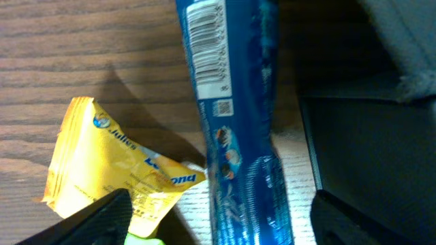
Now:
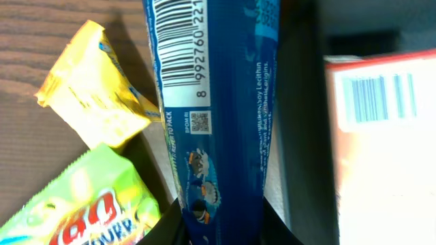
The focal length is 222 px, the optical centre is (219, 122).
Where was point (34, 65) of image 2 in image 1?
[29, 139]
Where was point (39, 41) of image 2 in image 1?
[31, 110]
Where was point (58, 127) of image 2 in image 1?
hidden
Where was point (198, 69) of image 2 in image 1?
moved
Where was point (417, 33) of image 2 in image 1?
out of view
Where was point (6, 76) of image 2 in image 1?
[0, 154]
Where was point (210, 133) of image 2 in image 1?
moved
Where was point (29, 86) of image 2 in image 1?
[27, 163]
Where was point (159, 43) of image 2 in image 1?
moved
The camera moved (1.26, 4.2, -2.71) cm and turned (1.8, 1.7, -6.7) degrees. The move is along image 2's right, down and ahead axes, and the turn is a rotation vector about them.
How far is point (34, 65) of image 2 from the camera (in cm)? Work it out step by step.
In image 1: (29, 139)
Lens distortion: small
Corrected for the turn = (29, 139) rotated by (-1.8, -1.7, 6.7) degrees = (16, 123)
Shift in y = 123 - 65 = 58 px
Pixels from centre = 123 - 122 = 1 px
Depth = (focal length * move down - pixels from centre * move ahead) / shift = (222 * 4.2 - 1 * (-2.71)) / 58 = (932.4 - (-2.71)) / 58 = 935.11 / 58 = 16.1 cm
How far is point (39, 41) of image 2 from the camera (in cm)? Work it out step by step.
In image 1: (31, 110)
Lens distortion: small
Corrected for the turn = (31, 110) rotated by (-1.8, -1.7, 6.7) degrees = (22, 94)
Shift in y = 94 - 41 = 53 px
Pixels from centre = 94 - 122 = -28 px
Depth = (focal length * move down - pixels from centre * move ahead) / shift = (222 * 4.2 - (-28) * (-2.71)) / 53 = (932.4 - 75.88) / 53 = 856.52 / 53 = 16.2 cm
